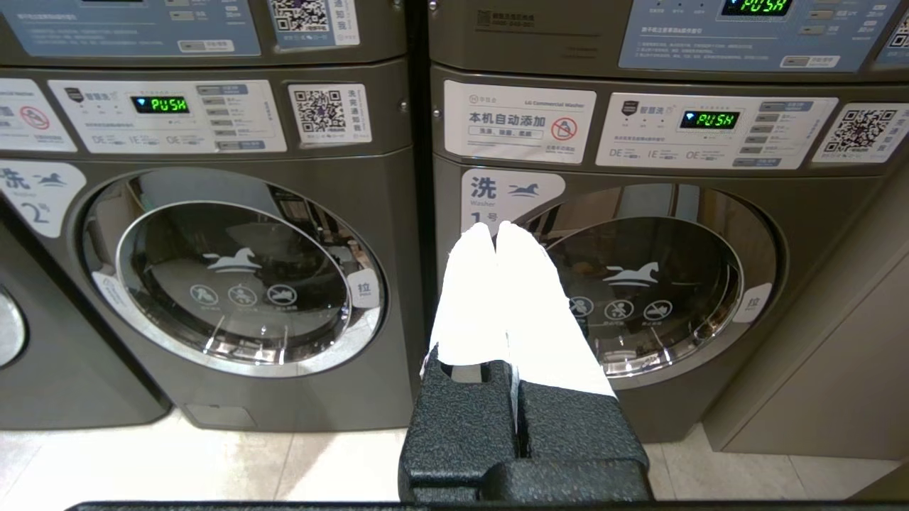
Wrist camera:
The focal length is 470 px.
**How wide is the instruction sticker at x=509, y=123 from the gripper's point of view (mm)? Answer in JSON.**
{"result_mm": 100}

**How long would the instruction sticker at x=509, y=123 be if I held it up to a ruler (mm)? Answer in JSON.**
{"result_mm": 193}

